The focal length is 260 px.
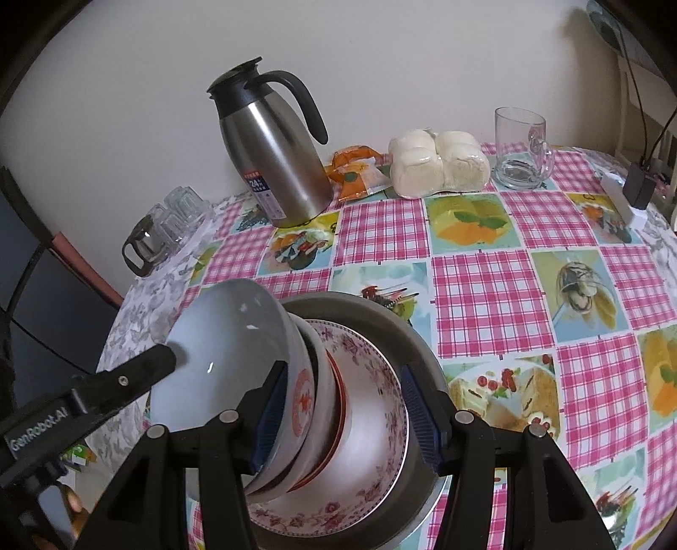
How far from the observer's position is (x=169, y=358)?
0.404 ft

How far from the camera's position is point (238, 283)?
0.13m

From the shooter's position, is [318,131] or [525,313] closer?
[525,313]

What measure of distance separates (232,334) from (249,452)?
0.10 meters

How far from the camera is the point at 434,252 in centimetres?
29.5

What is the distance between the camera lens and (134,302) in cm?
49.8

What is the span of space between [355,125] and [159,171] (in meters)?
0.56

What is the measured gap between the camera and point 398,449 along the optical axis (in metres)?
0.15

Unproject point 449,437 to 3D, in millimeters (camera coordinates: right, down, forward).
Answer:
(33, 44, 68)

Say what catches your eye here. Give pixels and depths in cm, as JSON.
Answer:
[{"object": "flower-rimmed white plate", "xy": [372, 427], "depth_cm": 17.7}, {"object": "grey metal basin", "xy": [406, 339], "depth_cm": 18.3}]

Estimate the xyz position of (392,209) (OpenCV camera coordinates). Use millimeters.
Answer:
(72, -128, 356)

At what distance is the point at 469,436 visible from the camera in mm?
64

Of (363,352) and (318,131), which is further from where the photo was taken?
(318,131)

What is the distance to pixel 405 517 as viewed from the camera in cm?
11.6

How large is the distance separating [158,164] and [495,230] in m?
0.80

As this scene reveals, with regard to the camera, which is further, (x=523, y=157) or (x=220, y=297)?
(x=523, y=157)

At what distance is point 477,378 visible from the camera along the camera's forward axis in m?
0.20

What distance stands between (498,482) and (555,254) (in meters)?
0.26
